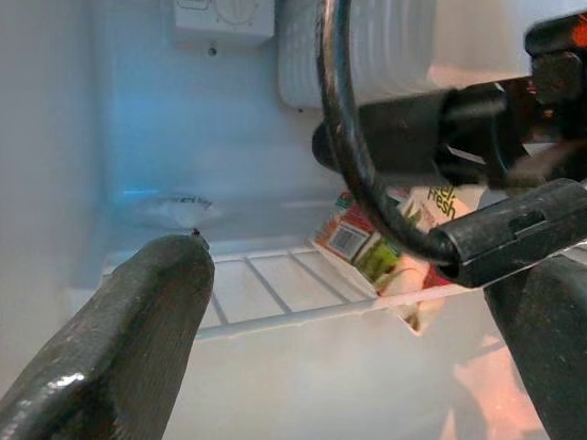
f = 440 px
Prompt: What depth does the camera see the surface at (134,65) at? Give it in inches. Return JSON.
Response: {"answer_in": 14}

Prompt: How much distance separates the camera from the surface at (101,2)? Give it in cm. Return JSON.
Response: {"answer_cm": 34}

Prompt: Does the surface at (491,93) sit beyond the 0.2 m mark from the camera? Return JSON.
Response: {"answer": false}

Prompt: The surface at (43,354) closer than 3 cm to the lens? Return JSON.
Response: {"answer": false}

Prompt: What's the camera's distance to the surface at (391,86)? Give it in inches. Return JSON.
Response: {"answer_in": 8}

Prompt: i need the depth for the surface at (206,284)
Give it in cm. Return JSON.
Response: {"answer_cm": 10}

